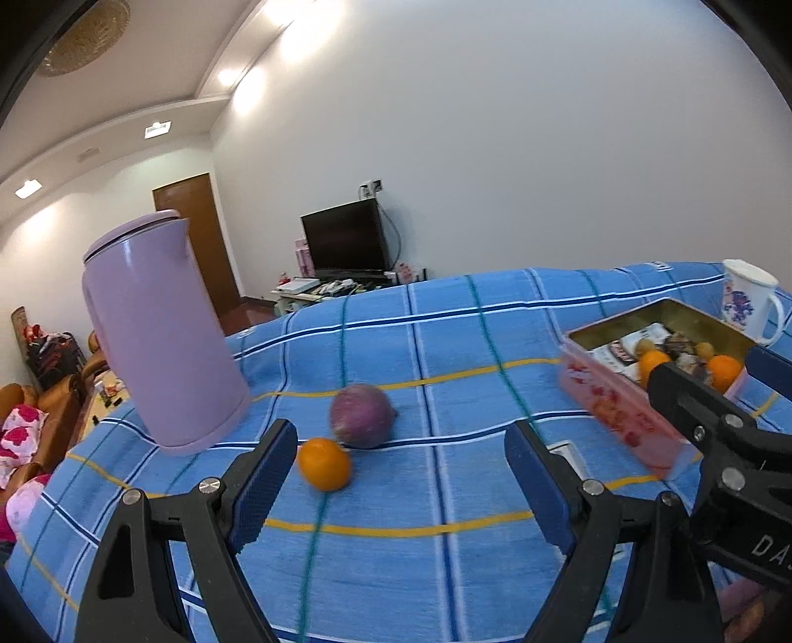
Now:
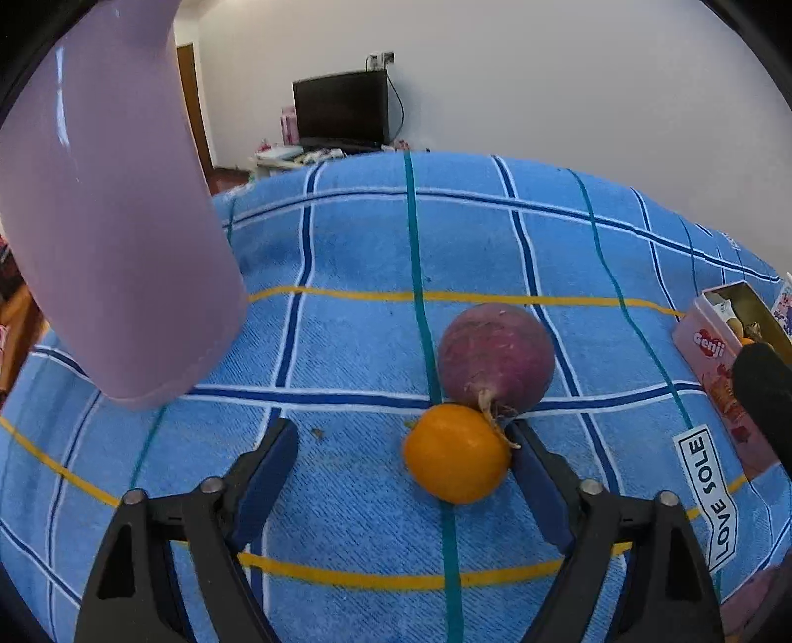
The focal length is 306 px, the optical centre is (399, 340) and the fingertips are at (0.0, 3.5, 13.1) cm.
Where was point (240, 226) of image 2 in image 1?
[247, 356]
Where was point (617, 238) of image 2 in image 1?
[506, 317]
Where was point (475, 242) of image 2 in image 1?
[382, 351]
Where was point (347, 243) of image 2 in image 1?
[307, 364]
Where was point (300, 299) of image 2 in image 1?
[277, 398]
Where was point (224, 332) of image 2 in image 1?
[233, 416]
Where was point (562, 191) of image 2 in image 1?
[454, 297]
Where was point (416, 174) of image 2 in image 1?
[347, 314]
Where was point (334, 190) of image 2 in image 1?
[300, 330]
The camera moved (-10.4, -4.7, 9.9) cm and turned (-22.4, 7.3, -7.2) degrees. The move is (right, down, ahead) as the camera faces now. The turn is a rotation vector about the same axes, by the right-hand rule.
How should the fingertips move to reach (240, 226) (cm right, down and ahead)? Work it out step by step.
Same point in image 1: (247, 356)
Lens distortion: significant, but it mostly cancels in the depth
With the camera's turn undone = (247, 356) rotated by (22.4, -7.3, 7.2) degrees = (188, 203)
Shift in x = 188 - 240 = -52 px
Pixels from centre = 188 - 399 = -211 px
Depth = (focal length · move right - pixels from centre · move ahead) / shift = (306 · (-10.4) - (-211) · 9.9) / (-52) = (-3182.4 - (-2088.9)) / (-52) = -1093.5 / (-52) = 21.0 cm
Right of the camera ≈ -12.8 cm
Down from the camera ≈ -9.2 cm
From the fingertips = (right, down, depth) - fingertips = (-12.8, -9.2, 21.0) - (0.0, 3.5, 13.1) = (-12.8, -12.7, 7.9) cm
Between the fingers? no
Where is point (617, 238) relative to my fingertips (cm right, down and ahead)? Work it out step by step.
Same point in image 1: (506, 317)
Lens distortion: too large to triangulate
Estimated depth ≈ 20.7 cm
Right of the camera ≈ 19.2 cm
Down from the camera ≈ -9.0 cm
From the fingertips = (right, down, depth) - fingertips = (19.2, -9.0, 20.7) - (0.0, 3.5, 13.1) = (19.2, -12.5, 7.6) cm
Between the fingers? no
